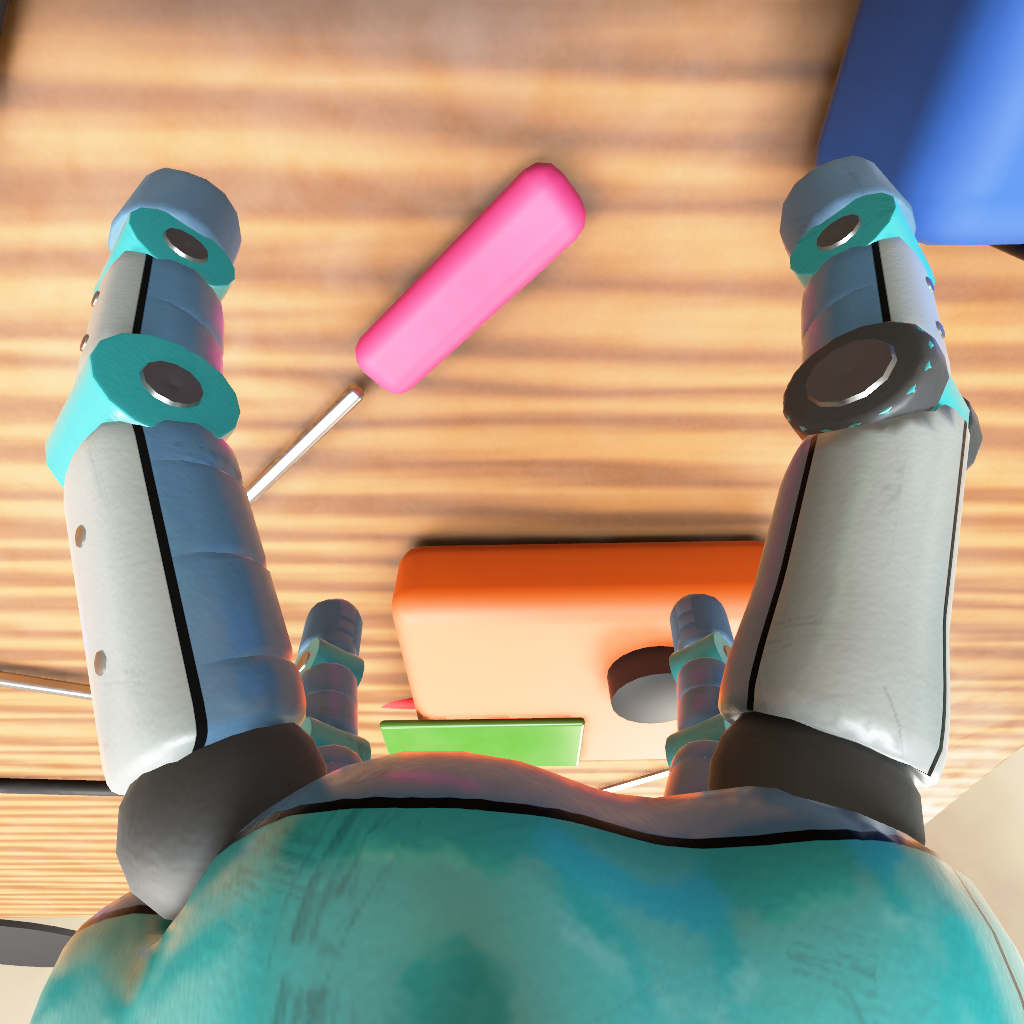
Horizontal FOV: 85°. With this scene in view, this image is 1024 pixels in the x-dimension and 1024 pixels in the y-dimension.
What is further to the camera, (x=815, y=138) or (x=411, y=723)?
(x=411, y=723)

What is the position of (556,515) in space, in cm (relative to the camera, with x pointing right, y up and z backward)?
(2.5, -0.2, -31.0)

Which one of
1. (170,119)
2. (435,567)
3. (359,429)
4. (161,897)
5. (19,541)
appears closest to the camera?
(161,897)

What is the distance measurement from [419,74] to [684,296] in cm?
12.6

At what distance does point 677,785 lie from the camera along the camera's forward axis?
102 mm

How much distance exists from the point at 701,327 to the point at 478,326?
0.10m

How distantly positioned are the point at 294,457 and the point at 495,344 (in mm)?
111

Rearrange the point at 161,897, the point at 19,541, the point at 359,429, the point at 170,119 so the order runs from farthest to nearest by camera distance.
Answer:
the point at 19,541, the point at 359,429, the point at 170,119, the point at 161,897

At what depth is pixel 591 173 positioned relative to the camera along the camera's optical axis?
20.1cm

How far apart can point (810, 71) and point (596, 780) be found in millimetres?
539

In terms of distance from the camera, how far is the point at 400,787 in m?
0.03

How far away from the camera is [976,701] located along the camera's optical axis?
446 mm

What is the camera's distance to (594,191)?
0.672 feet

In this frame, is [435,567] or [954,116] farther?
[435,567]

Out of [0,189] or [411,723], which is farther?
[411,723]

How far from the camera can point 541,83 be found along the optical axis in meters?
0.18

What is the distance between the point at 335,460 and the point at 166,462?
239mm

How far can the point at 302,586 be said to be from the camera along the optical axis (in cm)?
34.7

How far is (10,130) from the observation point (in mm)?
191

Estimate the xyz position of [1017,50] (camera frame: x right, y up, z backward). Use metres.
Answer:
(0.110, 0.100, -0.120)

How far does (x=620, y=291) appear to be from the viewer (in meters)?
0.23

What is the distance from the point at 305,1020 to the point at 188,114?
24.9 cm

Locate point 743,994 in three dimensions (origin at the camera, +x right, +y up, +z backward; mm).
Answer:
(12, -25, -29)
